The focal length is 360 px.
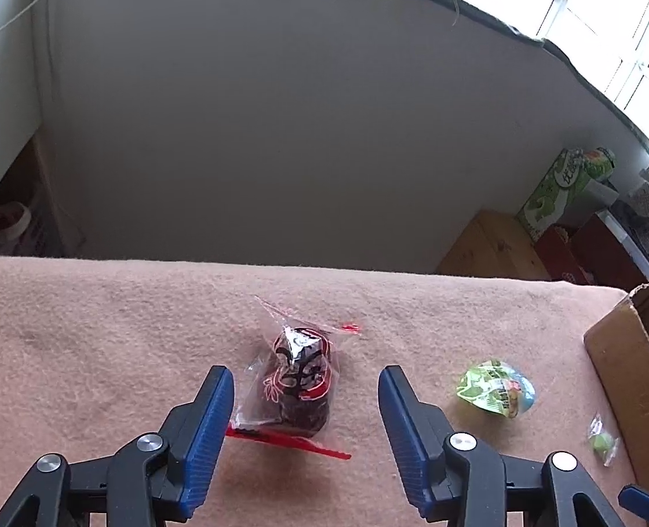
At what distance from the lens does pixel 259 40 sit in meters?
0.451

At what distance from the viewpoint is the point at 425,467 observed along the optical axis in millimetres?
70

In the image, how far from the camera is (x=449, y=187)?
0.765m

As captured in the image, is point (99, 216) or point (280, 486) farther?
point (99, 216)

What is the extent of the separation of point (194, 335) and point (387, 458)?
0.113 meters

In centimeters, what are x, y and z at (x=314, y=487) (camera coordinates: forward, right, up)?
(13.4, -0.3, -9.8)

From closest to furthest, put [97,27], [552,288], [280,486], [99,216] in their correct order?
[280,486], [552,288], [97,27], [99,216]

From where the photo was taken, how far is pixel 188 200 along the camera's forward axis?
2.147 ft

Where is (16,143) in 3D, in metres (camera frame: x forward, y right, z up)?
(0.375, -0.471, 0.196)

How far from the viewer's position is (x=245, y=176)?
2.112ft

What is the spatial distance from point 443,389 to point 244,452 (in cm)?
11.4

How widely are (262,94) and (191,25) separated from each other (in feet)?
0.537

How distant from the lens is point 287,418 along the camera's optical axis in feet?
0.427

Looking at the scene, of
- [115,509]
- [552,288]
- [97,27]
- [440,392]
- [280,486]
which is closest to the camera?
[115,509]

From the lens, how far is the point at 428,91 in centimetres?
56.9

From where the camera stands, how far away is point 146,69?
1.443ft

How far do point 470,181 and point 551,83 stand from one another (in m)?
0.308

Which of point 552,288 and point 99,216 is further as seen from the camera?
point 99,216

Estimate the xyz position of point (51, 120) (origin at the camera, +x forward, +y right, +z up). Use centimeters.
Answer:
(44.4, -46.4, 25.7)

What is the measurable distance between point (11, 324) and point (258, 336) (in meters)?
0.138

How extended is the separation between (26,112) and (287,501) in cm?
62.8

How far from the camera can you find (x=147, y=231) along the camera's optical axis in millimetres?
690

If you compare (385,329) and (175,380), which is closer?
(175,380)
